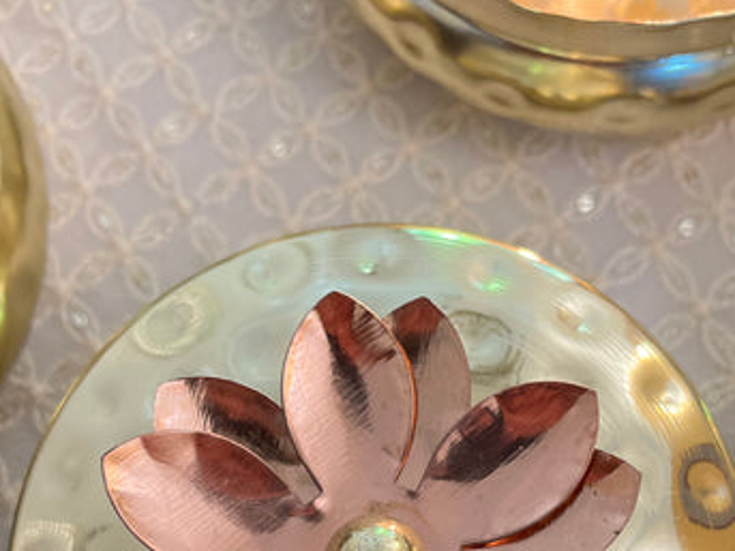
**The copper flower petal located at (348, 399) — how wide is it in reality? Reply in plain English.**
Looks like 0.017 meters.

**please estimate depth for the copper flower petal located at (348, 399)
Reply in plain English.**
0.276 meters.

